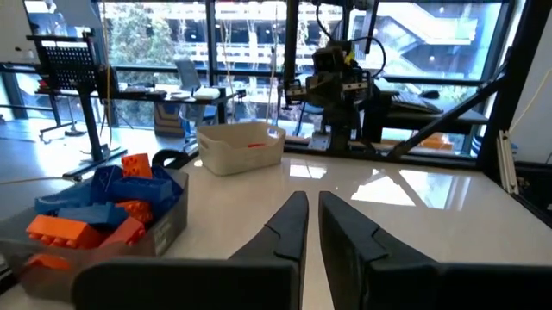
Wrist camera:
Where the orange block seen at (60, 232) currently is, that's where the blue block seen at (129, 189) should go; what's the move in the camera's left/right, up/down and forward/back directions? left by 1.5 inches, down by 1.5 inches, back by 2.6 inches
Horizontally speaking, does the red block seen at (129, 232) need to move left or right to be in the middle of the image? right
